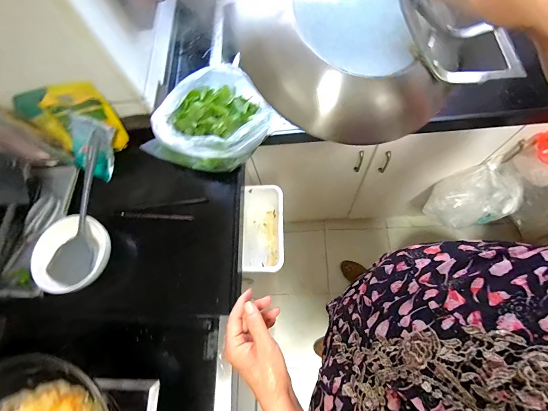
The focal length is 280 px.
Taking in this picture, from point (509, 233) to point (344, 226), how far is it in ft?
2.119

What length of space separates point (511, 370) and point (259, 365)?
0.823 ft

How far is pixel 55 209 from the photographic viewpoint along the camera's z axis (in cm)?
63.8

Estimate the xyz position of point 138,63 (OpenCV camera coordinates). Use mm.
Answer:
(-291, -306, 605)

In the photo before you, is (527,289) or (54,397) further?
(54,397)

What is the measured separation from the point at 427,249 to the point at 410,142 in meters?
0.755

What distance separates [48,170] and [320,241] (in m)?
1.046

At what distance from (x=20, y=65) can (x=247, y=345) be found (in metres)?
0.676

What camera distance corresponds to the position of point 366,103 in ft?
1.433

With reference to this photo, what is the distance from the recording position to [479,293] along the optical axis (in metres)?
0.228

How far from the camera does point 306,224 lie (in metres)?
1.338

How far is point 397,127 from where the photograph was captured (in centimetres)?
44.9

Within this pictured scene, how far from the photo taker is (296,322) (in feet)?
3.975

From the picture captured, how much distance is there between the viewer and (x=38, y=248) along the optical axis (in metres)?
0.565

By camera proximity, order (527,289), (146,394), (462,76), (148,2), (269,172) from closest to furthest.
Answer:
(527,289)
(462,76)
(146,394)
(148,2)
(269,172)

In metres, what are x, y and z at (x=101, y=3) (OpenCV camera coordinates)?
(-0.308, -0.361, 0.502)

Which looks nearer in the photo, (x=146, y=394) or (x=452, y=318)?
(x=452, y=318)

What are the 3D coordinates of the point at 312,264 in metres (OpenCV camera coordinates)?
(0.180, 0.276, 1.318)

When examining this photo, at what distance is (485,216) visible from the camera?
2.976 ft

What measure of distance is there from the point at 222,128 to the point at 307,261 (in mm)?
872

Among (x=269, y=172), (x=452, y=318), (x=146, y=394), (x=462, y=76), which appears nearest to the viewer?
(x=452, y=318)

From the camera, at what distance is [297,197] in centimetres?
128.8
